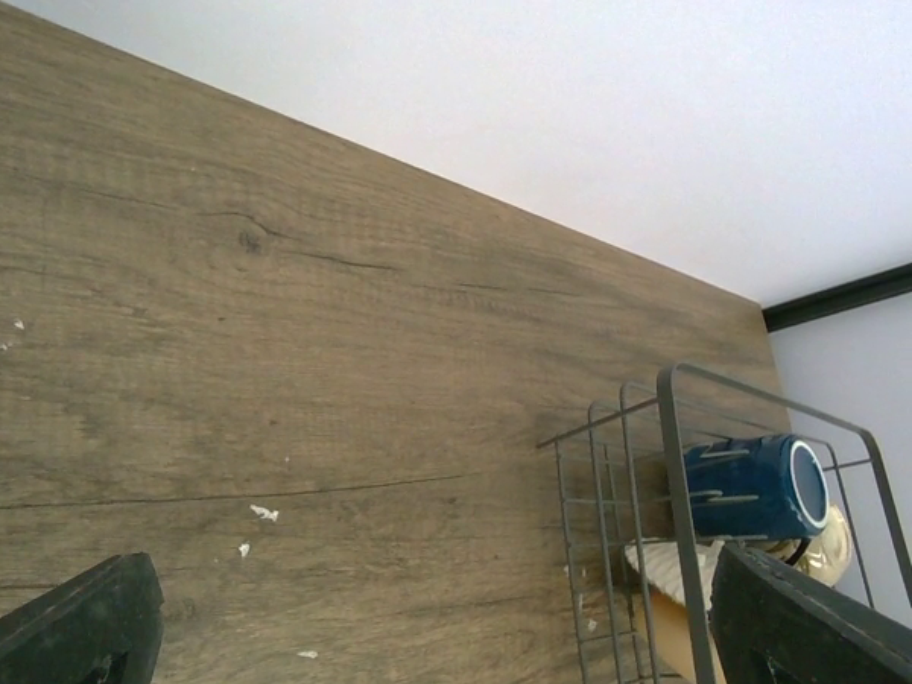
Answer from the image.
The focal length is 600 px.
distance from fingertips to the dish rack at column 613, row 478: 42.2 cm
